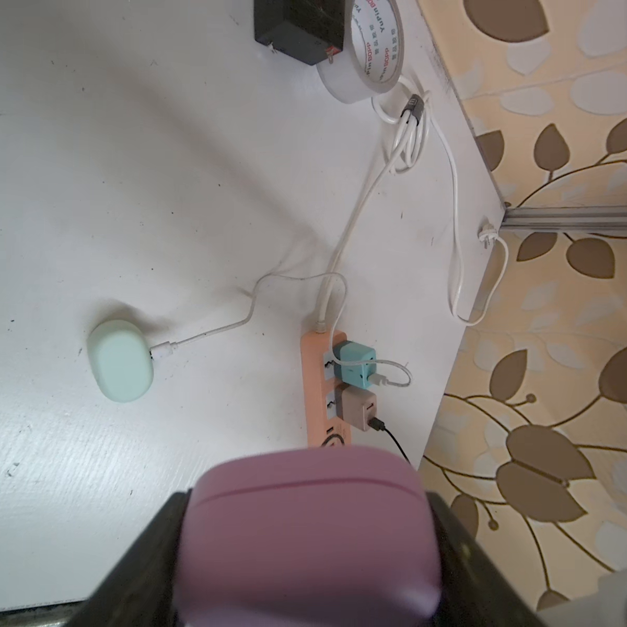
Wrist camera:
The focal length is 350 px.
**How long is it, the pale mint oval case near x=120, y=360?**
Approx. 5.9 cm.

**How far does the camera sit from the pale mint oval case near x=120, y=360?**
Approx. 26.0 cm.

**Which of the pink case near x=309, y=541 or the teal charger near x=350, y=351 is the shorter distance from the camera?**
The pink case.

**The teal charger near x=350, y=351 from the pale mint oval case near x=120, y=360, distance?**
Approx. 22.8 cm.

